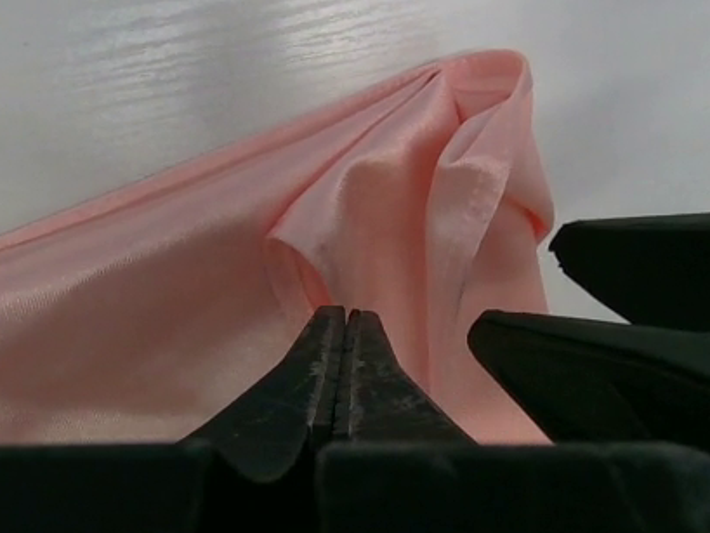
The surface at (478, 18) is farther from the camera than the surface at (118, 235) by 4.7 cm.
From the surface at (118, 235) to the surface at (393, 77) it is 8.8 cm.
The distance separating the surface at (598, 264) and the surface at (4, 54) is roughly 14.8 cm.
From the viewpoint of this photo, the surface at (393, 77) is 19.4 cm away.
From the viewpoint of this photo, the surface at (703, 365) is 10.9 cm away.
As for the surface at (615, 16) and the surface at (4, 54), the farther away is the surface at (615, 16).
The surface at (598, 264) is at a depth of 17.4 cm.
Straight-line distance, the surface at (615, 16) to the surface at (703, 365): 17.1 cm.
